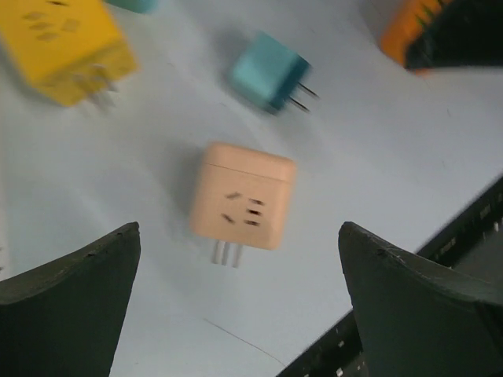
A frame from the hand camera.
<question>Poking the yellow adapter at column 60, row 37 so it moves toward the image's vertical centre line: right or left side?</question>
<answer>left</answer>
<question>Splitting the image with a vertical line between the small teal cube at column 268, row 72 and the yellow adapter at column 60, row 37, is the small teal cube at column 268, row 72 in the left or right part?</question>
<answer>right</answer>
